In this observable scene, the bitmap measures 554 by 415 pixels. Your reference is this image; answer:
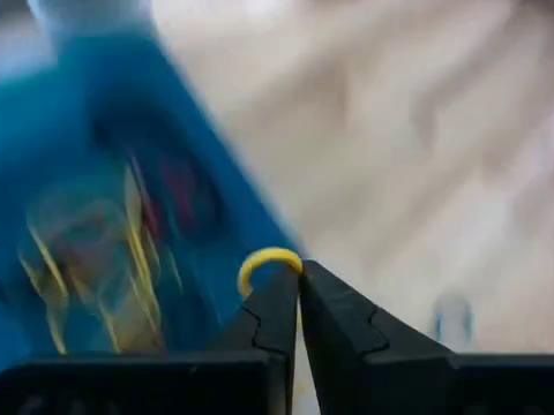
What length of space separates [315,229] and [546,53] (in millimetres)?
360

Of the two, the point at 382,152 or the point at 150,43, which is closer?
the point at 150,43

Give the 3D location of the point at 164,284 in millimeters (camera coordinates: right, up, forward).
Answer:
(-82, -56, 270)

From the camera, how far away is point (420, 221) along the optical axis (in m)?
0.324

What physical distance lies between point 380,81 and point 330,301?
0.348 metres

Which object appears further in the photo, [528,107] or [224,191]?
[528,107]

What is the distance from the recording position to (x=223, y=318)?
26.7cm

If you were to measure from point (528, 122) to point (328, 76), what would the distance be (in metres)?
0.210

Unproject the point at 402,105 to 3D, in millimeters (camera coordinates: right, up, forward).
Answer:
(123, 100, 371)

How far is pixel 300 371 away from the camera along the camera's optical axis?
10.36 inches

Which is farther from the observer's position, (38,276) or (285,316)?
(38,276)

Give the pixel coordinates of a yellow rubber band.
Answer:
(268, 256)

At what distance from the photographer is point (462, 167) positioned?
352mm

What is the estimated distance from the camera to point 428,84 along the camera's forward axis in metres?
0.388

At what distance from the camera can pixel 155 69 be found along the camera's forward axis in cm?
30.1

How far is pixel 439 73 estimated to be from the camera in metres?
0.396

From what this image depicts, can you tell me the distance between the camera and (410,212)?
326mm

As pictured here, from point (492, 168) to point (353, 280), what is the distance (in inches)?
7.14
